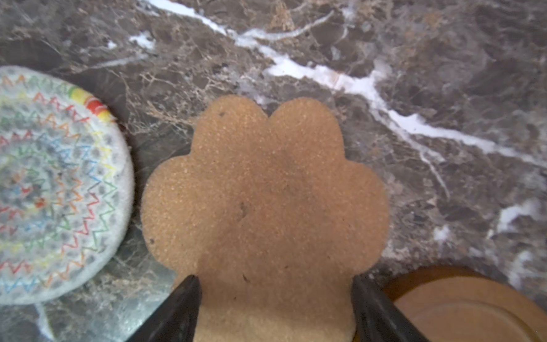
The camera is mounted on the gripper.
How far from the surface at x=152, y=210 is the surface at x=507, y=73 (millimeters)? roughly 192 mm
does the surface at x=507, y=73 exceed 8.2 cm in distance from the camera Yes
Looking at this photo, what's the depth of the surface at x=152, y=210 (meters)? It's 0.100 m away.
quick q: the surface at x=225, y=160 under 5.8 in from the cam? Yes
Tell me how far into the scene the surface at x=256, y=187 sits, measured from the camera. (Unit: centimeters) Estimated at 9.9 cm.
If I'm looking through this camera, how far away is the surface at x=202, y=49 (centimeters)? That's 10.6 cm.
